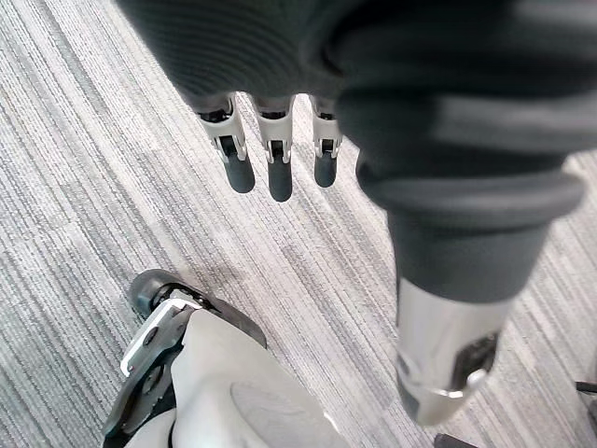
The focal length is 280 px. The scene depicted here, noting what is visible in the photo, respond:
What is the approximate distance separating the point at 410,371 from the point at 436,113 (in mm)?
67

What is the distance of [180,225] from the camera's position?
17.72 inches

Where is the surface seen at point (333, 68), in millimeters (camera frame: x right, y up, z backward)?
(5, 31, -52)

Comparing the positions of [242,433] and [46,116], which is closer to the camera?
[242,433]

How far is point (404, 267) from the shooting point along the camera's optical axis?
0.204 ft

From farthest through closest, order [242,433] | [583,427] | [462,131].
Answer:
[583,427]
[242,433]
[462,131]

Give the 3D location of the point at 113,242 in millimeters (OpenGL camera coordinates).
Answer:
(-291, -13, -423)

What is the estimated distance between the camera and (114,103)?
1.482 ft

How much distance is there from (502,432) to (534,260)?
26.31 inches

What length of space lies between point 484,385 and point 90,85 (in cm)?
86.2

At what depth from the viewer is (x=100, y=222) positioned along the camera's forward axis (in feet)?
1.383

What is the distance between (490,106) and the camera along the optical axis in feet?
0.139

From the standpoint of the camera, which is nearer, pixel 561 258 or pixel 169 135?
pixel 169 135

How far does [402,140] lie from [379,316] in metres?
0.504

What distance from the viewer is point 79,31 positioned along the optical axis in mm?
451

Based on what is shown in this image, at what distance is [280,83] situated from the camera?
6.6cm

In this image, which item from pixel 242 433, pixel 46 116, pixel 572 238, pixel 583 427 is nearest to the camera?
pixel 242 433

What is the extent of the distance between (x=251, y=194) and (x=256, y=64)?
44.1 centimetres

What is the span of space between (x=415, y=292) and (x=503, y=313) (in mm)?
20

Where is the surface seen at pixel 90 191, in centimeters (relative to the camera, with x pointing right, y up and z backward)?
(-32.7, 6.3, -42.5)

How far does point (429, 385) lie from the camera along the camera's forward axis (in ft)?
0.256

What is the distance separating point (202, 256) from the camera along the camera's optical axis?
0.451m
